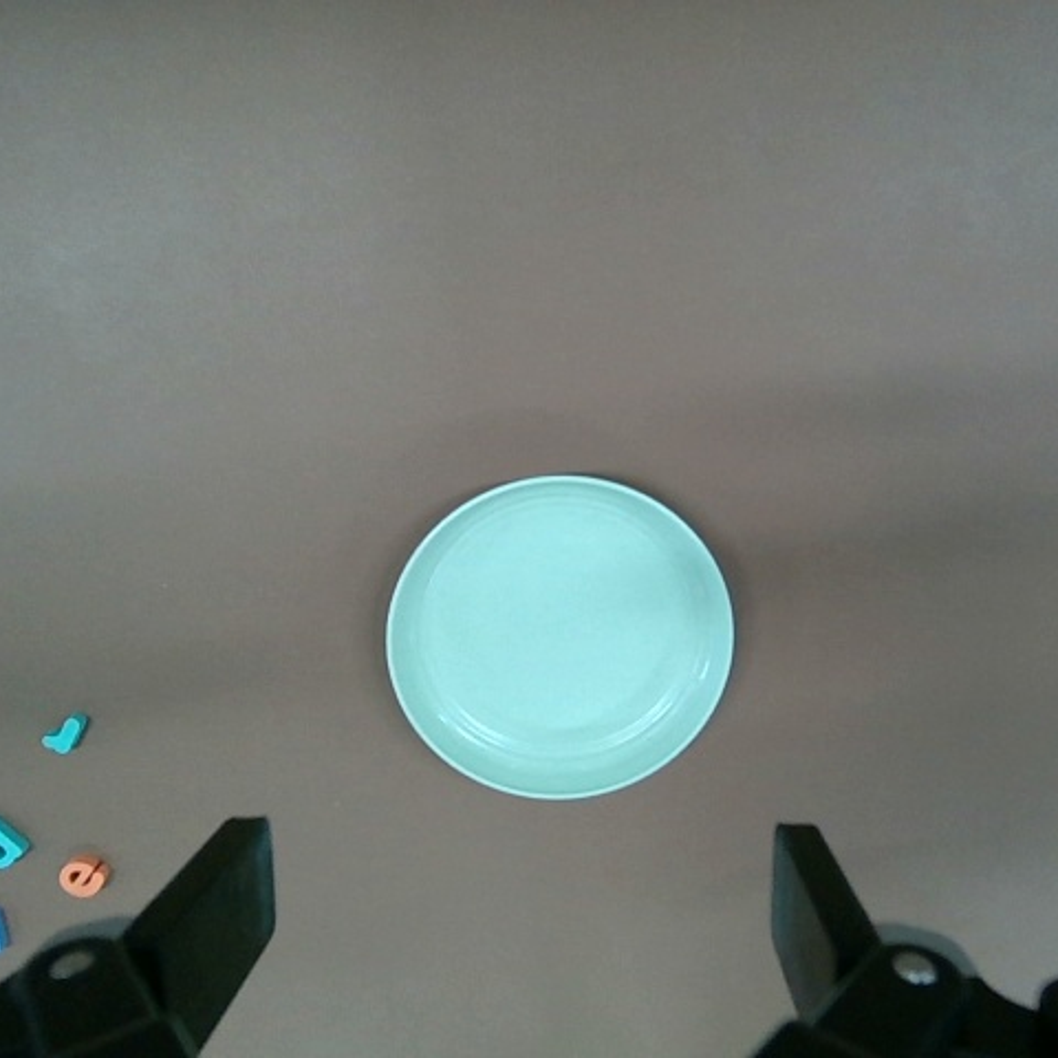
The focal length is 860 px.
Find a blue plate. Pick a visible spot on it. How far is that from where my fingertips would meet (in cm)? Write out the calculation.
Where the fingertips would meet: pixel (531, 842), depth ≈ 16.4 cm
Blue plate: pixel (560, 627), depth ≈ 50.6 cm
Ahead = object depth - fingertip depth = 50.6 - 16.4 = 34.2 cm
Right of the fingertips ≈ -0.5 cm
Down from the fingertips ≈ -0.4 cm
Distance = sqrt(ahead^2 + right^2 + down^2) = sqrt(34.2^2 + (-0.5)^2 + (-0.4)^2) = 34.2 cm
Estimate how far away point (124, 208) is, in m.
0.44
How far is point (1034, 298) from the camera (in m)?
0.47
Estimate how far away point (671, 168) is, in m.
0.44
